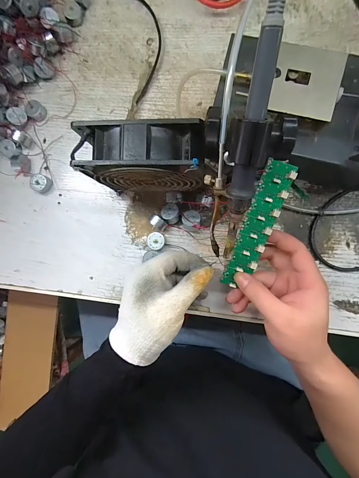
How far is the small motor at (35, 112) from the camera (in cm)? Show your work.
Edges: (25, 110), (47, 110)
Physical size: about 3.1 cm
Size in pixels = 47 - 25 = 22 px
Focal length: about 250 px
Distance from the camera = focal length * physical size / size in pixels = 250 * 3.1 / 22 = 35.2 cm
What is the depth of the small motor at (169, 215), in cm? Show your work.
Edges: (170, 202), (170, 224)
Physical size: about 2.9 cm
Size in pixels = 224 - 202 = 22 px
Distance from the camera = focal length * physical size / size in pixels = 250 * 2.9 / 22 = 33.0 cm
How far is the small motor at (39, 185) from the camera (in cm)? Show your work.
Edges: (29, 183), (53, 183)
Physical size: about 3.2 cm
Size in pixels = 53 - 29 = 24 px
Distance from the camera = focal length * physical size / size in pixels = 250 * 3.2 / 24 = 33.3 cm
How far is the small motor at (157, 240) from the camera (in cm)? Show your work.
Edges: (155, 231), (155, 251)
Physical size: about 2.5 cm
Size in pixels = 251 - 231 = 20 px
Distance from the camera = focal length * physical size / size in pixels = 250 * 2.5 / 20 = 31.2 cm
